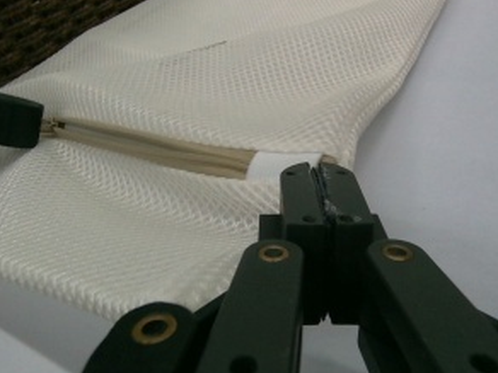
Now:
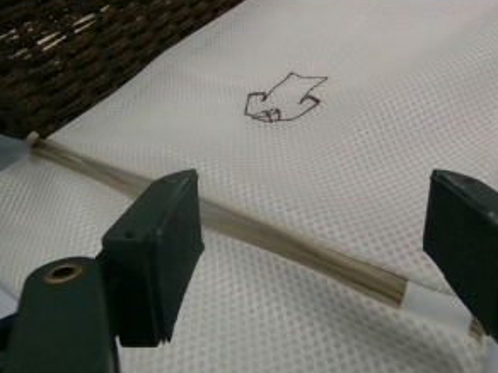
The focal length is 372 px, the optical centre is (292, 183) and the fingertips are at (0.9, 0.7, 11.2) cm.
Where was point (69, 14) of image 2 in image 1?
out of view
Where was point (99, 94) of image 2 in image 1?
[8, 74]
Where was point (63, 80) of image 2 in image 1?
out of view
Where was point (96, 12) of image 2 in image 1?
out of view
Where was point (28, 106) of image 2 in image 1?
out of view
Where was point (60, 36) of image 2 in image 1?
out of view
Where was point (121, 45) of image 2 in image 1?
[30, 23]
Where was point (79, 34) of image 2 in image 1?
out of view
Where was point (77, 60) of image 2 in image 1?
out of view
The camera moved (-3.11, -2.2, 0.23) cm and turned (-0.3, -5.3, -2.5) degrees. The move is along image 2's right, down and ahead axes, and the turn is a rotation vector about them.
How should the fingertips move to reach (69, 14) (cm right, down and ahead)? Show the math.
In image 1: out of view, so can't triangulate
Depth ≈ 26.6 cm
Right of the camera ≈ -16.2 cm
Down from the camera ≈ -12.2 cm
From the fingertips = (right, down, depth) − fingertips = (-16.2, -12.2, 26.6) − (0.9, 0.7, 11.2) = (-17.1, -12.9, 15.4) cm
Would closing now pinch that exact spot? no
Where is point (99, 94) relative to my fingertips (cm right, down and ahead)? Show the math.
In image 1: (8, 74)
Lens distortion: small
With the camera's turn undone = (8, 74) rotated by (0.3, 5.3, 2.5) degrees = (63, 68)
Disparity in x = 63 − 99 = -36 px
Pixels from centre = 63 − 292 = -229 px
Depth = (focal length × move right − pixels from centre × move ahead) / disparity = (372 × (-3.11) − (-229) × 0.23) / (-36) = (-1156.92 − (-52.67)) / (-36) = -1104.25 / (-36) = 30.7 cm
Right of the camera = (x − centre x) × depth / focal length = (99 − 292) × 30.7 / 372 = -15.9 cm
Down from the camera = (y − centre y) × depth / focal length = (94 − 183) × 30.7 / 372 = -7.3 cm
From the fingertips = (right, down, depth) − fingertips = (-15.9, -7.3, 30.7) − (0.9, 0.7, 11.2) = (-16.8, -8.0, 19.5) cm
Would closing now pinch that exact spot? no
